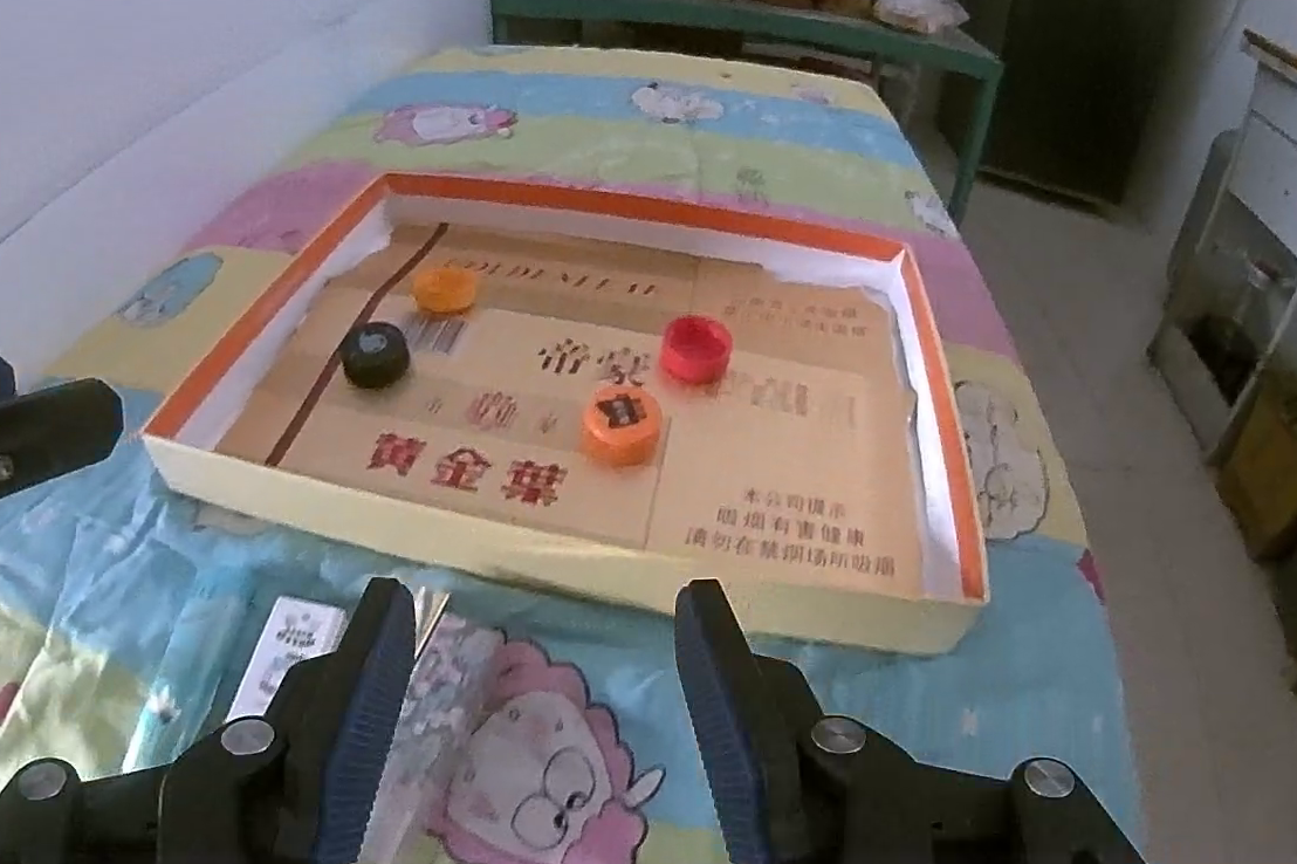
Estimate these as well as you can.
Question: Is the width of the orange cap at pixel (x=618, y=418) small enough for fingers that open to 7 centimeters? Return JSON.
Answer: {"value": true}

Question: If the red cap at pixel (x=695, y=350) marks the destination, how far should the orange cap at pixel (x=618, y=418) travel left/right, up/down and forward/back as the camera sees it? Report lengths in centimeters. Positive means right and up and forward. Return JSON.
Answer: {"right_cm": 3.7, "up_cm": 2.9, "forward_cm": 3.8}

